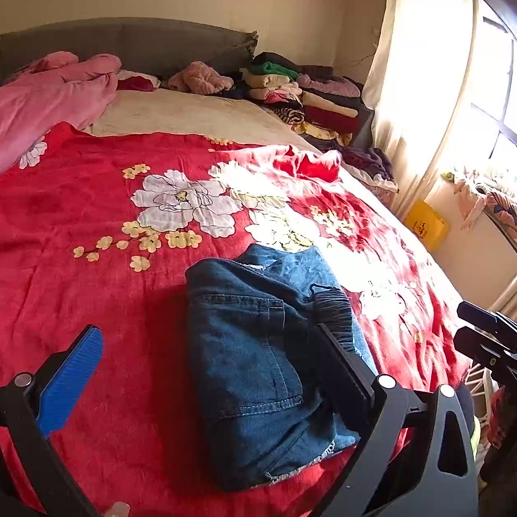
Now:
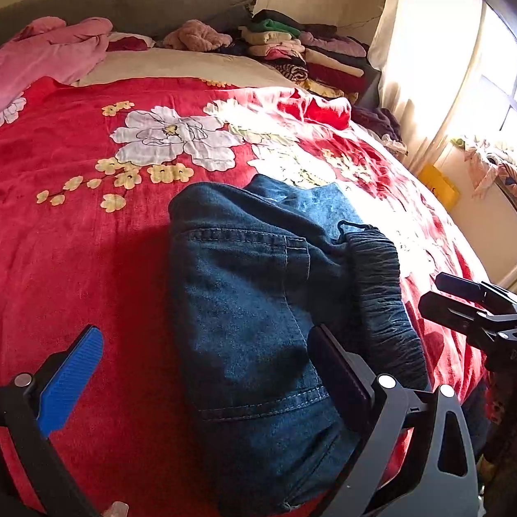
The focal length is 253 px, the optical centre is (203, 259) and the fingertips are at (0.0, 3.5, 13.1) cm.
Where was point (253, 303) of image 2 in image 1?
[246, 345]
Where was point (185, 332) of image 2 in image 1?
[201, 364]
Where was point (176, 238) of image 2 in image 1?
[193, 301]
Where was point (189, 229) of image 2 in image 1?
[202, 294]
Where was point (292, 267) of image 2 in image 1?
[272, 321]
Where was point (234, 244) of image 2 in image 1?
[233, 306]
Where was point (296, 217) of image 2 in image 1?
[278, 284]
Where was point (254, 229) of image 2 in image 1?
[247, 295]
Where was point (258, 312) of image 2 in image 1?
[249, 351]
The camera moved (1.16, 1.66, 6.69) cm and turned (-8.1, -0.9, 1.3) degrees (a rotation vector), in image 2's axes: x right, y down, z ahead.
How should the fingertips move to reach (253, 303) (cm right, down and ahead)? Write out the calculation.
Same point in image 1: (246, 345)
Lens distortion: small
Corrected for the turn = (246, 345) rotated by (8.1, 0.9, -1.3) degrees = (250, 306)
Shift in x = 250 - 253 = -3 px, too small to triangulate
Depth by eye: about 12.4 cm
Right of the camera: about 2.6 cm
Down from the camera: about 2.2 cm
From the fingertips = (right, down, depth) - fingertips = (2.6, 2.2, 12.4) - (0.0, 3.5, 13.1) = (2.6, -1.3, -0.7) cm
If I closed now, would that point be between the fingertips? maybe
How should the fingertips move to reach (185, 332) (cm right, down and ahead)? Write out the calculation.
Same point in image 1: (201, 364)
Lens distortion: small
Corrected for the turn = (201, 364) rotated by (8.1, 0.9, -1.3) degrees = (207, 324)
Shift in x = 207 - 185 = 22 px
Pixels from centre = 207 - 203 = 4 px
Depth = (focal length * move right - pixels from centre * move ahead) / shift = (253 * 1.16 - 4 * 6.69) / 22 = (293.48 - 26.76) / 22 = 266.72 / 22 = 12.1 cm
Right of the camera = (x - centre x) * depth / focal length = (185 - 203) * 12.1 / 253 = -0.9 cm
Down from the camera = (y - centre y) * depth / focal length = (332 - 259) * 12.1 / 253 = 3.5 cm
From the fingertips = (right, down, depth) - fingertips = (-0.9, 3.5, 12.1) - (0.0, 3.5, 13.1) = (-0.9, 0.0, -1.0) cm
If I closed now, would that point be between the fingertips? yes
